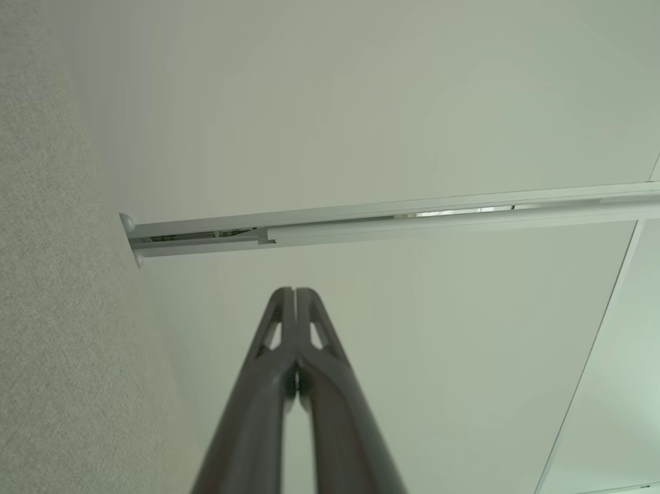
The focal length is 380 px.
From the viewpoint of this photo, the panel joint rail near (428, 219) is 78.3 centimetres away.
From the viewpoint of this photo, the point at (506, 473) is 122.9 centimetres away.
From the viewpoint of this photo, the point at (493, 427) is 110.4 centimetres away.
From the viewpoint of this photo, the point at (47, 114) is 26.6 centimetres away.
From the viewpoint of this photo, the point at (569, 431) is 115.2 centimetres away.
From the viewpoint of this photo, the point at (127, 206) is 68.6 centimetres away.
